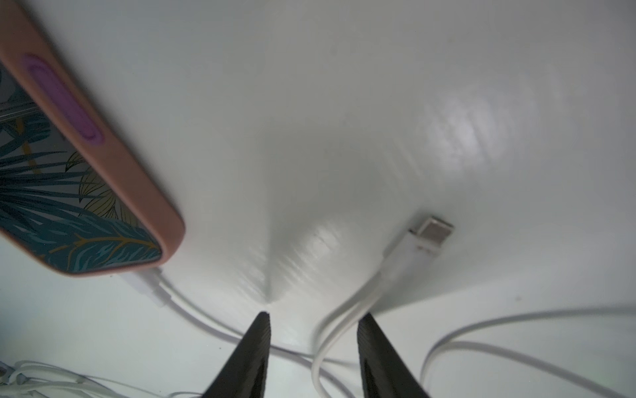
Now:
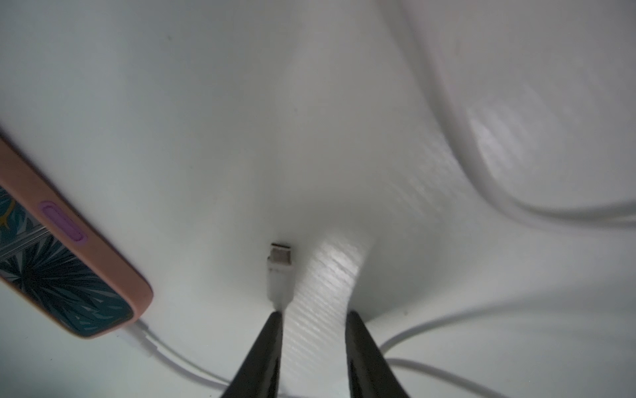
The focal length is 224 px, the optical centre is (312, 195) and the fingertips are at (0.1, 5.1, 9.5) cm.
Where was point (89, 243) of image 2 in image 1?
[106, 147]
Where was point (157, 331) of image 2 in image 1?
[172, 277]
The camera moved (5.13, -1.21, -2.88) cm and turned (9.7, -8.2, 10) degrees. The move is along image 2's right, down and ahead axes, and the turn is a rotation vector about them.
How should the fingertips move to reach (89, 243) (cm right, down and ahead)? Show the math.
Same point in image 1: (106, 147)
Lens distortion: small
With the camera's turn undone = (106, 147) rotated by (-9.7, 8.2, -10) degrees = (158, 218)
Shift in x = 158 - 89 = 69 px
Pixels from centre = 158 - 312 = -154 px
Depth = (focal length * move right - pixels from centre * move ahead) / shift = (224 * 5.13 - (-154) * (-2.88)) / 69 = (1149.12 - 443.52) / 69 = 705.6 / 69 = 10.2 cm
Right of the camera ≈ -10.2 cm
Down from the camera ≈ 2.0 cm
From the fingertips = (right, down, depth) - fingertips = (-10.2, 2.0, 10.2) - (0.1, 5.1, 9.5) = (-10.3, -3.1, 0.7) cm
Would the fingertips close on that exact spot? no
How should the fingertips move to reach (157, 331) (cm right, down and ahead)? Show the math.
Same point in image 1: (172, 277)
Lens distortion: small
With the camera's turn undone = (172, 277) rotated by (-9.7, 8.2, -10) degrees = (223, 337)
Shift in x = 223 - 157 = 66 px
Pixels from centre = 223 - 312 = -89 px
Depth = (focal length * move right - pixels from centre * move ahead) / shift = (224 * 5.13 - (-89) * (-2.88)) / 66 = (1149.12 - 256.32) / 66 = 892.8 / 66 = 13.5 cm
Right of the camera ≈ -9.4 cm
Down from the camera ≈ 7.7 cm
From the fingertips = (right, down, depth) - fingertips = (-9.4, 7.7, 13.5) - (0.1, 5.1, 9.5) = (-9.5, 2.6, 4.0) cm
Would the fingertips close on that exact spot? no
